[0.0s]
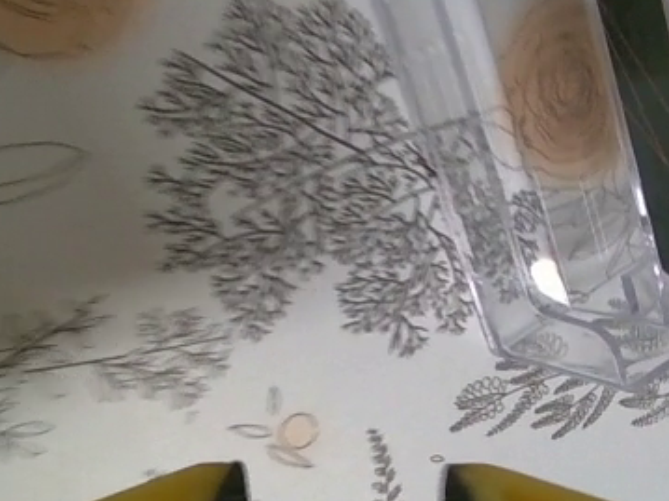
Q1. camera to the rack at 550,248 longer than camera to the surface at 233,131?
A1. yes

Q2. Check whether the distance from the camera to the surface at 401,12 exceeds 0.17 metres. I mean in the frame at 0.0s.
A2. no

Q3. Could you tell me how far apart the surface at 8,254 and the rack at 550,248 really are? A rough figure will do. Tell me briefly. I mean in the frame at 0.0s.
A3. Approximately 0.11 metres.

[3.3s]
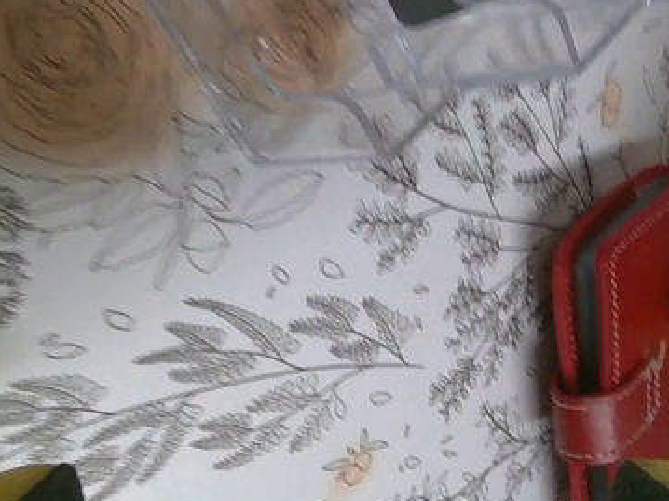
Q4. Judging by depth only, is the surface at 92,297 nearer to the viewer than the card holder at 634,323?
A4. yes

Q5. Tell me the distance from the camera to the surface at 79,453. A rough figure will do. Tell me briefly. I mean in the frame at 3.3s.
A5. 0.13 metres or so.

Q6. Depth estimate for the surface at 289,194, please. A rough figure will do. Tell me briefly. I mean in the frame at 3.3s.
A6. Somewhere near 0.15 metres.

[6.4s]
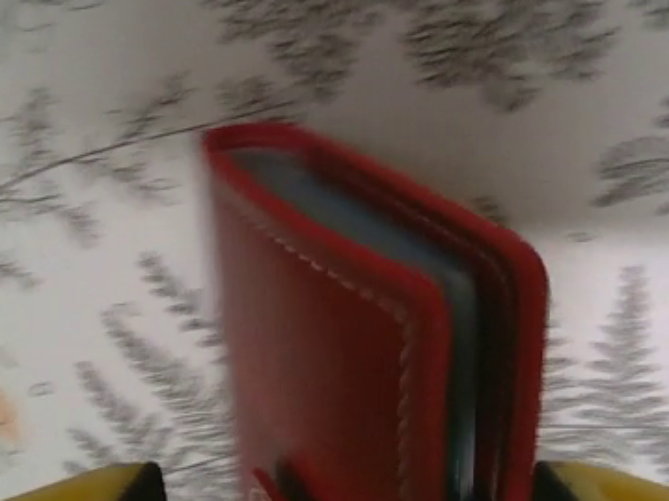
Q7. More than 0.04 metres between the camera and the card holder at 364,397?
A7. yes

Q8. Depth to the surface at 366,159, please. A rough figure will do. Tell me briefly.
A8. 0.13 metres from the camera.

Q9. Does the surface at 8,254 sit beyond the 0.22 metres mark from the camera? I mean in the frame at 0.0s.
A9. no

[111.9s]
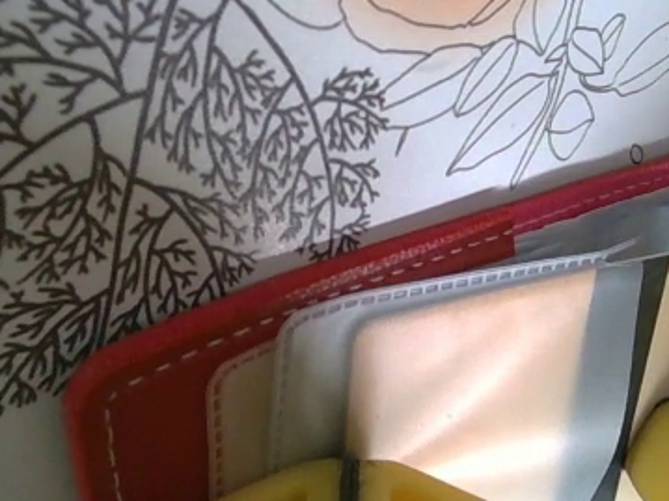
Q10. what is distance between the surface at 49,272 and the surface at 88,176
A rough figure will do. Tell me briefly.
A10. Around 0.01 metres.

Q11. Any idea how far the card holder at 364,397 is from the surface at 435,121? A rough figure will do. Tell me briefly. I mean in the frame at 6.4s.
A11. About 0.05 metres, straight-line.

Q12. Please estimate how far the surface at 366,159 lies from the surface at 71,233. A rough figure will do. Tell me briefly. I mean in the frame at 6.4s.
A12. They're about 0.07 metres apart.

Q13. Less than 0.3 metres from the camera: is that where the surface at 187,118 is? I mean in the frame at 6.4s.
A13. yes

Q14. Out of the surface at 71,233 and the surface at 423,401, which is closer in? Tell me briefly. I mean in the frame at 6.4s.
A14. The surface at 423,401 is closer.

